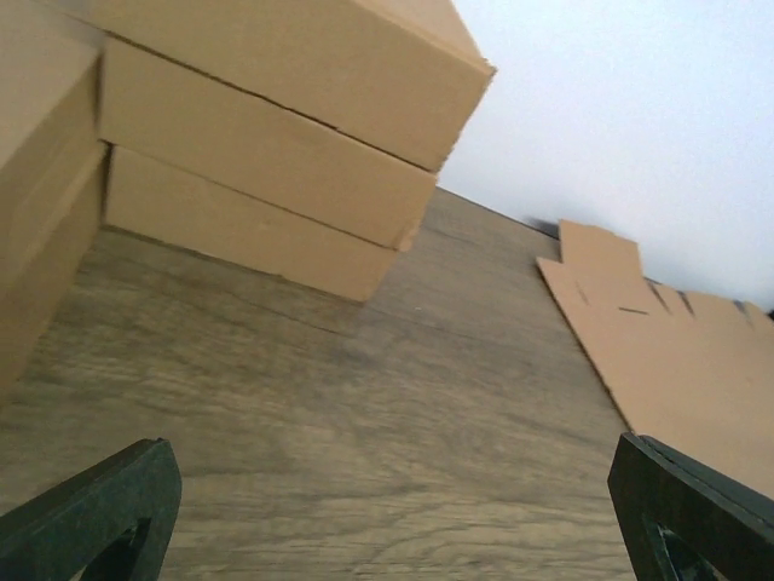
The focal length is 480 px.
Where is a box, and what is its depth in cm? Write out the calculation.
Location: (162, 202)
Edges: (108, 183), (377, 283)
Size in pixels = sqrt((377 - 108)**2 + (283 - 183)**2) = 287 px
Actual size ~ 18.1 cm
Distance from the camera = focal length * actual size / size in pixels = 480 * 18.1 / 287 = 30.3 cm
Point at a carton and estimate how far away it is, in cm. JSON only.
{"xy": [391, 72], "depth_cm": 23.4}
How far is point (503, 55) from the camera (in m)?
0.488
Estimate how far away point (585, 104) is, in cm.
53.2
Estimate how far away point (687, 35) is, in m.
0.485
